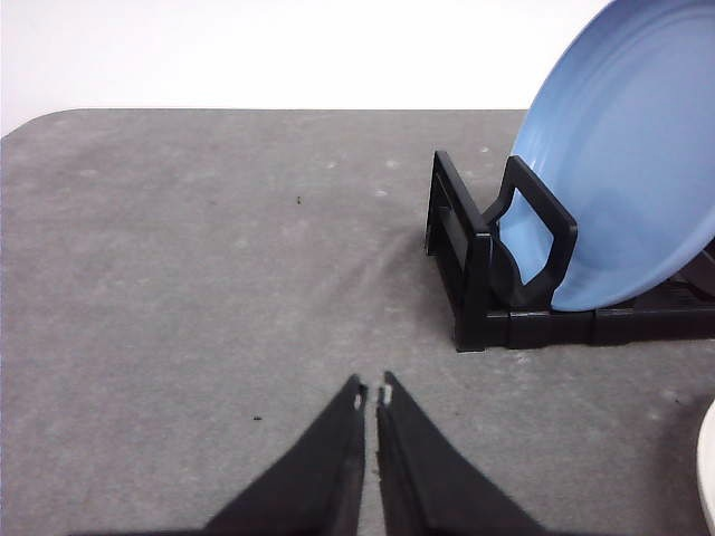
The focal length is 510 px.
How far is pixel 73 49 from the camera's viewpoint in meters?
0.639

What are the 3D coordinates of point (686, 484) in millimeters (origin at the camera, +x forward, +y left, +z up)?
(229, -141, -98)

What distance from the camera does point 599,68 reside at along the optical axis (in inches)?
13.51

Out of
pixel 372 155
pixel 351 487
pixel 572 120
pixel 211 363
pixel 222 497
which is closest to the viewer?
pixel 351 487

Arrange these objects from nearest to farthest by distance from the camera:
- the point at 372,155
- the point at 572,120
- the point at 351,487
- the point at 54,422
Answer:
the point at 351,487
the point at 54,422
the point at 572,120
the point at 372,155

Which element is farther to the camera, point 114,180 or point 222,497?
point 114,180

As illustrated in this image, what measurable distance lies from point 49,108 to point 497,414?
706 mm

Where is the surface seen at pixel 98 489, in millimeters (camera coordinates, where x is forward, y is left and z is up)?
(221, 118, -96)

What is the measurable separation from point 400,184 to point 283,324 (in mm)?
230

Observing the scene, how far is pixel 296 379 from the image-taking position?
277mm

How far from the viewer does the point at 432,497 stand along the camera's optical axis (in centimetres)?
7.5

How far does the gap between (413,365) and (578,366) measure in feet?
0.306

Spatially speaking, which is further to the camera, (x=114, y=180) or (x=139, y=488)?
(x=114, y=180)

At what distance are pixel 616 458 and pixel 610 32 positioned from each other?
258mm

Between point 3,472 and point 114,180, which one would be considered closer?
point 3,472

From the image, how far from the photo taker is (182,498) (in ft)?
0.713

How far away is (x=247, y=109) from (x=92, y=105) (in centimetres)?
20.3

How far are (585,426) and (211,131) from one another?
1.736ft

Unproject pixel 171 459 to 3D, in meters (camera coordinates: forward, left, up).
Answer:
(0.234, 0.092, -0.088)

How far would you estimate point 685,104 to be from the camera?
0.270 meters

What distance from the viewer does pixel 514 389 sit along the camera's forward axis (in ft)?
0.900

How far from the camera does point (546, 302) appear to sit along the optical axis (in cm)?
29.4

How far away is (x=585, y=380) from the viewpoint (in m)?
0.281
